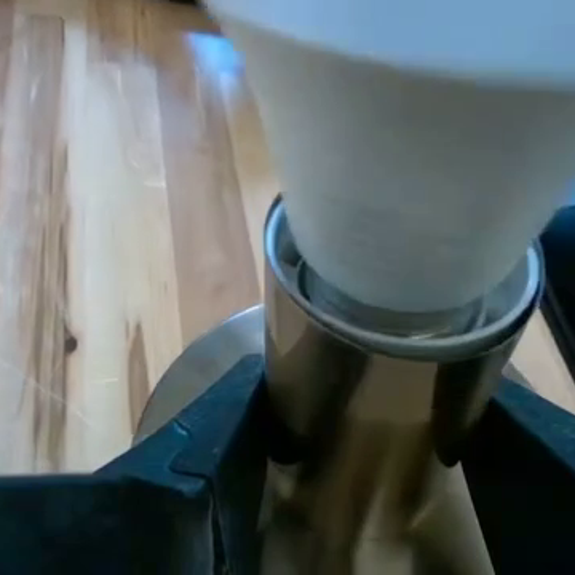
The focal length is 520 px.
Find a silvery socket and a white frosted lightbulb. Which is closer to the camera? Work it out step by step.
Silvery socket: at (380, 384), depth ≈ 7.0 cm
White frosted lightbulb: at (425, 160), depth ≈ 4.8 cm
Depths: 4.8 < 7.0
Answer: white frosted lightbulb
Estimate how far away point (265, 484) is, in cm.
9.3
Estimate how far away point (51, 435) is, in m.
0.212
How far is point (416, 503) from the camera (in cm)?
9.2
